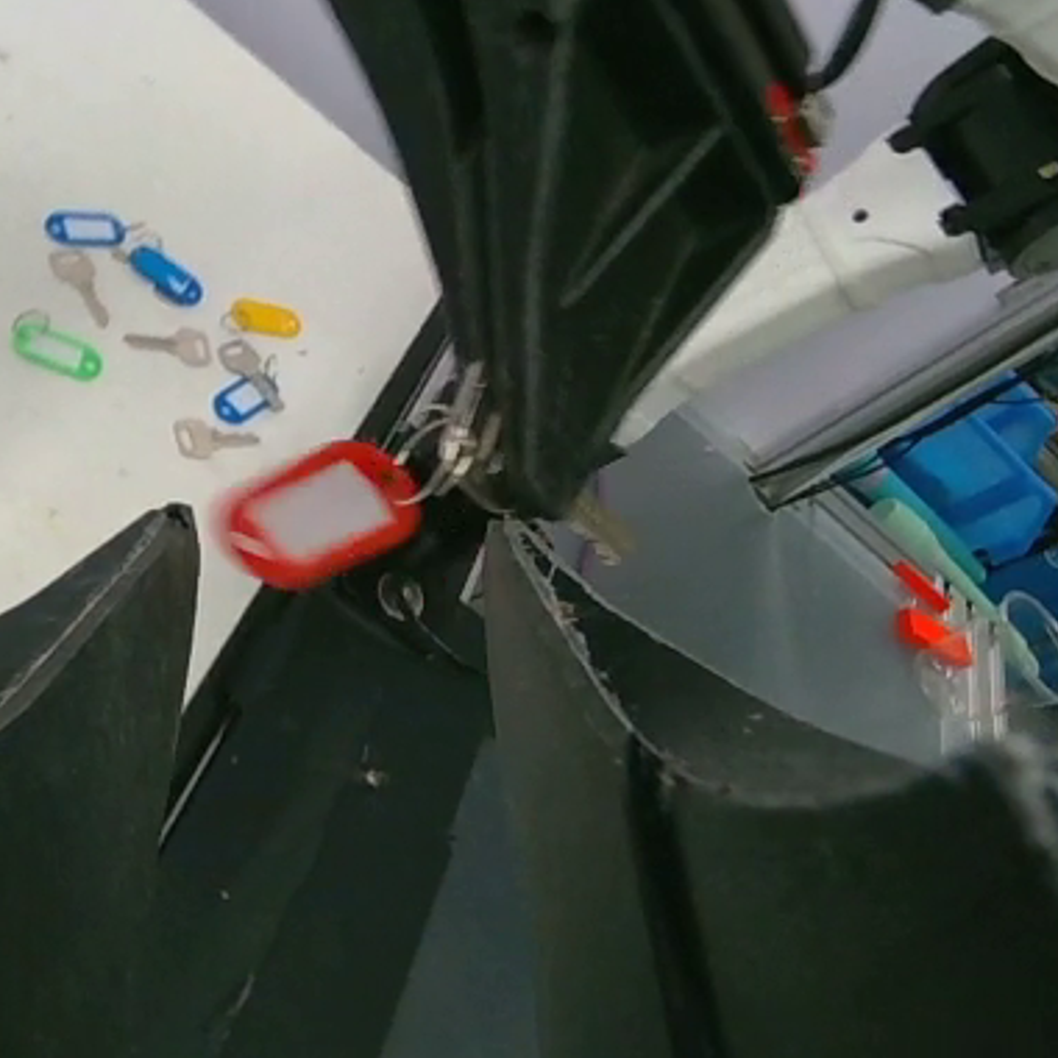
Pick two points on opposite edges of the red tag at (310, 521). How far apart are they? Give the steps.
True span: about 3.4 cm
Edges: (237, 558), (406, 473)
Span in pixels = sqrt((406 - 237)^2 + (558 - 473)^2) = 189 px
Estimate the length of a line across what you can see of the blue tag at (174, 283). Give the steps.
True span: about 4.9 cm
Edges: (135, 248), (197, 304)
Span in pixels = sqrt((197 - 135)^2 + (304 - 248)^2) = 84 px
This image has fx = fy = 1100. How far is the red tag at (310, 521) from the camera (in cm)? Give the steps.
Distance = focal length * true span / span in pixels = 1100 * 3.4 / 189 = 19.8 cm
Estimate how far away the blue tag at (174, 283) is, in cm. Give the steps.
Distance = focal length * true span / span in pixels = 1100 * 4.9 / 84 = 64.2 cm
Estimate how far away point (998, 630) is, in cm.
98.8
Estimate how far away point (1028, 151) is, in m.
0.459
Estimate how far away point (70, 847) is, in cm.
9.3
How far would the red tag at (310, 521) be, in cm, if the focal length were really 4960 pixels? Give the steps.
Distance = focal length * true span / span in pixels = 4960 * 3.4 / 189 = 89.2 cm
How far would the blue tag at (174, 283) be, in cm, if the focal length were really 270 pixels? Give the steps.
Distance = focal length * true span / span in pixels = 270 * 4.9 / 84 = 15.8 cm
